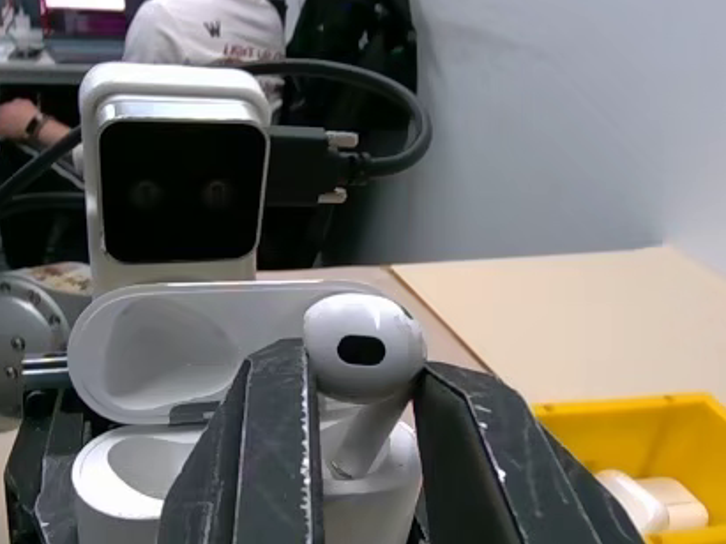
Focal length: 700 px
**how far apart pixel (276, 421) and pixel (232, 264)
(Unit: millimeters) Answer in JSON.**
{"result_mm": 121}

**depth of pixel (175, 488)
(Unit: millimeters) Answer in JSON.**
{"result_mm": 63}

**How much further away from here is pixel (366, 520) than pixel (276, 421) (millimeters)? Answer in JSON.**
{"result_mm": 40}

**Depth reading at pixel (181, 50) (millimeters)? Answer in JSON.**
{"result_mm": 1287}

**what depth is pixel (152, 75) at
(Unit: millimeters) Answer in JSON.**
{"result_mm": 175}

**Distance of pixel (232, 264) from the lens (millimeters)? Answer in JSON.**
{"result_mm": 187}

